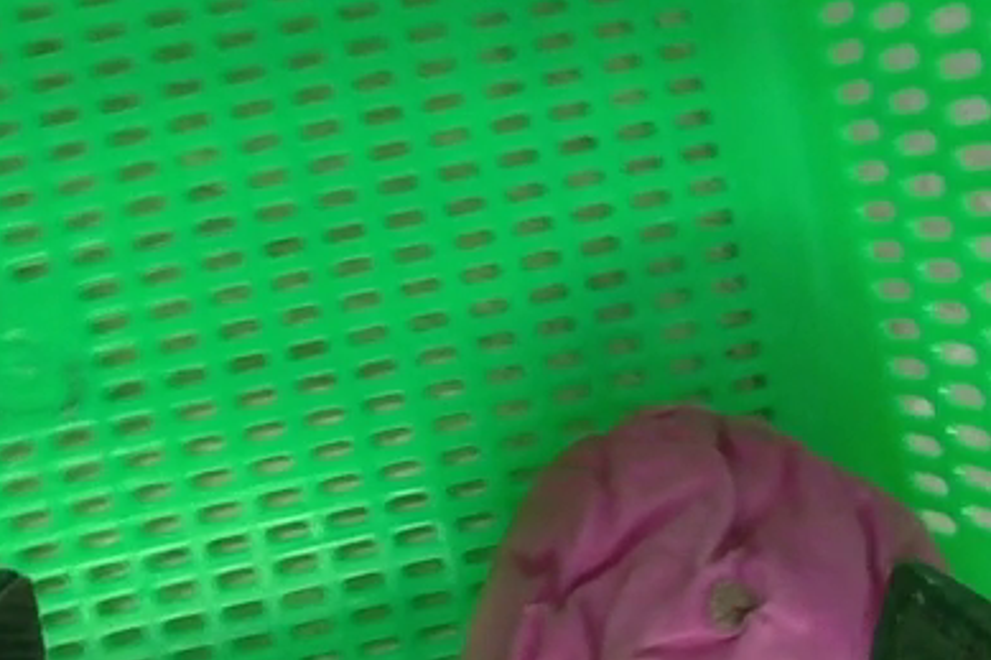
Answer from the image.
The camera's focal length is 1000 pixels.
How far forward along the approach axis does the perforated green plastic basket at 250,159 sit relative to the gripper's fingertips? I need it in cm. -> 10.5 centimeters
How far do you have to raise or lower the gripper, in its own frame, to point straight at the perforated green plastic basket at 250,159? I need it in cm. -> Up 0.8 centimeters
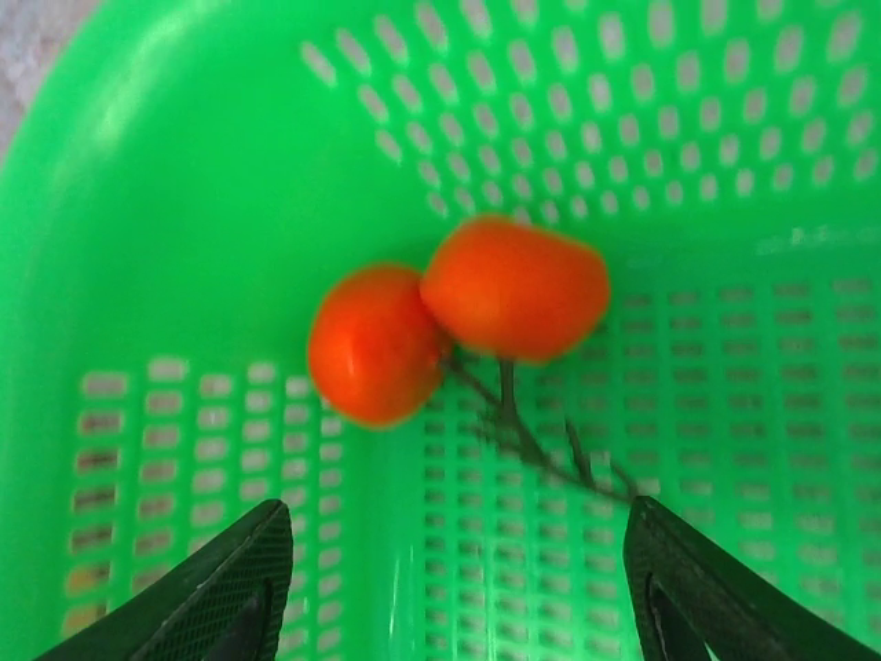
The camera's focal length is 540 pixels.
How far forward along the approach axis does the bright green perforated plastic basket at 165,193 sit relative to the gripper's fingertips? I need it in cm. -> 3.6 centimeters
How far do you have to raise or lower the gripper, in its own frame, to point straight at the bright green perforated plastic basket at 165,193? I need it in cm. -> Up 5.1 centimeters
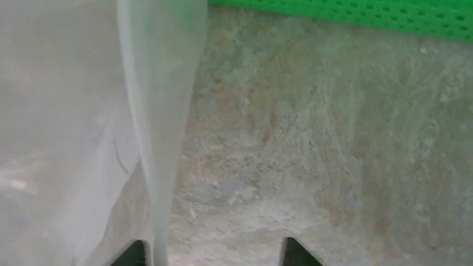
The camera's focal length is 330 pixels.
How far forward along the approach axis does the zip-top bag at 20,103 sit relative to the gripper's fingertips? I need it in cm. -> 22.9 centimeters
